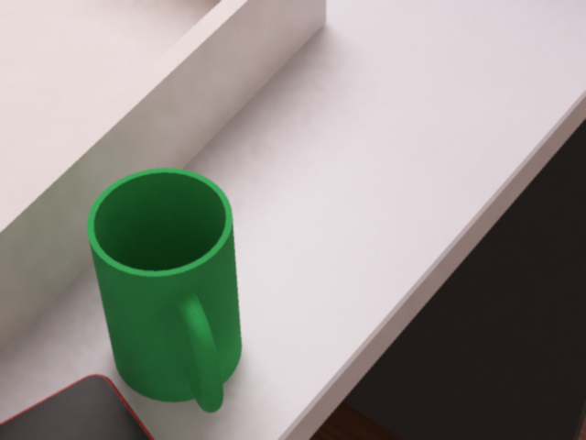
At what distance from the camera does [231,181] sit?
2.289ft

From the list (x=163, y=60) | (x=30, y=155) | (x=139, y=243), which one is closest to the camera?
(x=139, y=243)

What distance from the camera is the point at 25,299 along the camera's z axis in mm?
616

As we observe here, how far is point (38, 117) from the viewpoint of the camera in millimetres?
731

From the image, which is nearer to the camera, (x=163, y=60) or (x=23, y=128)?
(x=163, y=60)

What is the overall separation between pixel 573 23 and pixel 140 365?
39.0 centimetres

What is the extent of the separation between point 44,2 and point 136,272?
0.344 m

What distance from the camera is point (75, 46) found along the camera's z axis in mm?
776

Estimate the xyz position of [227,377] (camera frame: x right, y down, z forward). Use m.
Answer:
(-0.033, 0.079, 0.604)

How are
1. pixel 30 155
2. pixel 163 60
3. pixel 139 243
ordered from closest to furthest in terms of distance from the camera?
pixel 139 243, pixel 163 60, pixel 30 155

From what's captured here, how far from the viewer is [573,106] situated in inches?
29.08

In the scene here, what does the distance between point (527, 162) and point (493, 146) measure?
0.023 metres

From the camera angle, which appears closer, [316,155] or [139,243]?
[139,243]

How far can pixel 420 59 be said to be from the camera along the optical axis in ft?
2.521

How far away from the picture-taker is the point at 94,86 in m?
0.750

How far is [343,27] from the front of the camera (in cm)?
79.1

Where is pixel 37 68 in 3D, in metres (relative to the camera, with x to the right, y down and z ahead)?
(-0.163, -0.096, 0.762)

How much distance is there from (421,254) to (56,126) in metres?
0.237

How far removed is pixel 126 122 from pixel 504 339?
2.397ft

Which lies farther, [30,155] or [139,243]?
[30,155]

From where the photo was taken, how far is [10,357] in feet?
2.021

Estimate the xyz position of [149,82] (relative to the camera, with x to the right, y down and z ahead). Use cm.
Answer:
(-7.7, -7.4, 64.4)

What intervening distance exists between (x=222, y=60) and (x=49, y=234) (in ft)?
0.503
